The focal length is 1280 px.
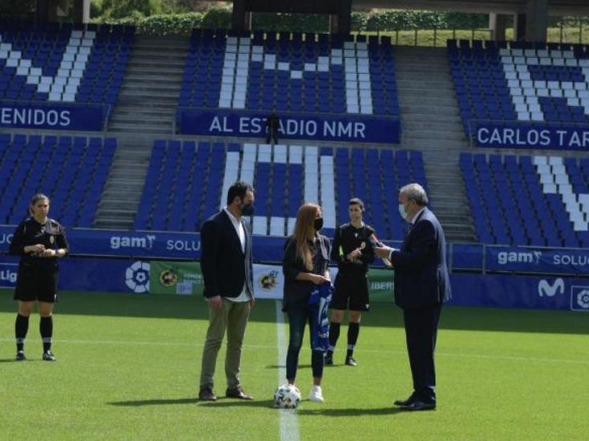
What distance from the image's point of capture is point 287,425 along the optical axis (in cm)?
1052

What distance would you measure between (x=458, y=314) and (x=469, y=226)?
8.56 metres

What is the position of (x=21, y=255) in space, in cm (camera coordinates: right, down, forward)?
(-331, 42, 1557)

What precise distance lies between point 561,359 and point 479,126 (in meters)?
21.7

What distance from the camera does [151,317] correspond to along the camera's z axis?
23202 mm

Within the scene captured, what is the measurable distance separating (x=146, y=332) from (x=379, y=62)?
25.1 m

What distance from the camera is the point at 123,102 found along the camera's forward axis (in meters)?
40.7

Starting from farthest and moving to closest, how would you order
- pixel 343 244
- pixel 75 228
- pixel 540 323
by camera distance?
pixel 75 228 → pixel 540 323 → pixel 343 244

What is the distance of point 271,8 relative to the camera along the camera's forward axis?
1734 inches

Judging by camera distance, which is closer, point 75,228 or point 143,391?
point 143,391

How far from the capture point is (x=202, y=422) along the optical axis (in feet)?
34.6

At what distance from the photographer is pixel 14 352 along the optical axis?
1604 cm

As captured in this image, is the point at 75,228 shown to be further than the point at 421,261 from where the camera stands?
Yes

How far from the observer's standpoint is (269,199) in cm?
3542

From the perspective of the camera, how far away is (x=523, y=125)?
3899 cm

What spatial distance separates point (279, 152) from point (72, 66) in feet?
27.1

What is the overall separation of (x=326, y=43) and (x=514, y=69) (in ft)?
21.3

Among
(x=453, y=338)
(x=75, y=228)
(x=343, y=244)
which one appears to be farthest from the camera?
(x=75, y=228)

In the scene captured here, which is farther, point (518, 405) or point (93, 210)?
point (93, 210)

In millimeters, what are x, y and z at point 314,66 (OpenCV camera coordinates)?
(671, -5137, 42714)

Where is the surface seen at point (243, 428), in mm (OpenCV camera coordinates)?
(-407, 1671, 10302)

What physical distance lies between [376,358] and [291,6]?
93.2ft

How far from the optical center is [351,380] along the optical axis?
14369 mm
